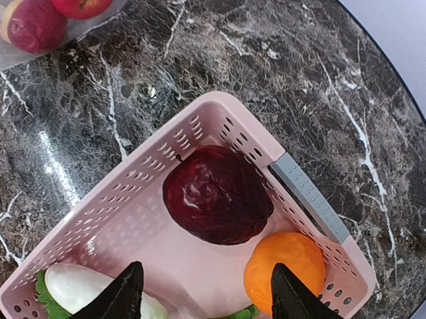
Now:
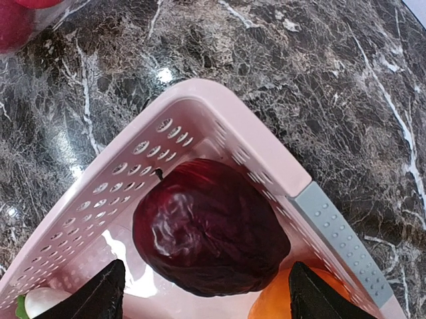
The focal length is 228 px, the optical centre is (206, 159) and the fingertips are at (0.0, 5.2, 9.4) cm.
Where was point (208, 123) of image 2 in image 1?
[217, 122]
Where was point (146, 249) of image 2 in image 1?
[177, 204]
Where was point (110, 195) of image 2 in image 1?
[146, 170]
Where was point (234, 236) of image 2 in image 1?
[238, 191]
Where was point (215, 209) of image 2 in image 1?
[226, 173]
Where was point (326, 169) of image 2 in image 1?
[297, 160]
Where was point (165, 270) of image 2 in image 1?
[190, 219]
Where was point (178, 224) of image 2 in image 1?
[202, 182]
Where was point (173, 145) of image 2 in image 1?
[191, 137]
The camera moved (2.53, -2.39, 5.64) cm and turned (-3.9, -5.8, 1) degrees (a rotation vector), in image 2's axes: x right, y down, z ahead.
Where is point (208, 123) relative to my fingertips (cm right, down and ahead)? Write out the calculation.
Same point in image 1: (217, 122)
Lens distortion: small
With the camera's turn undone = (217, 122) rotated by (3.9, 5.8, -1) degrees = (240, 105)
Disparity in x = 240 - 208 = 32 px
Pixels from centre = 240 - 206 = 34 px
Depth = (focal length · move right - pixels from centre · move ahead) / disparity = (228 · 2.53 - 34 · 5.64) / 32 = (576.84 - 191.76) / 32 = 385.08 / 32 = 12.0 cm
Right of the camera = (x - centre x) · depth / focal length = (208 - 206) · 12.0 / 228 = 0.1 cm
Down from the camera = (y - centre y) · depth / focal length = (123 - 159) · 12.0 / 228 = -1.9 cm
Offset = (right, down, depth) - fingertips = (0.1, -1.9, 12.0) - (0.0, 5.2, 9.4) = (0.1, -7.1, 2.6) cm
If I closed now, would that point be between the fingertips? no
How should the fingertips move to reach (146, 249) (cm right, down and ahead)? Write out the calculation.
Same point in image 1: (177, 204)
Lens distortion: too large to triangulate
Estimated depth ≈ 10.4 cm
Right of the camera ≈ -3.0 cm
Down from the camera ≈ 4.4 cm
Offset = (right, down, depth) - fingertips = (-3.0, 4.4, 10.4) - (0.0, 5.2, 9.4) = (-3.0, -0.8, 1.0) cm
If I closed now, would that point be between the fingertips? maybe
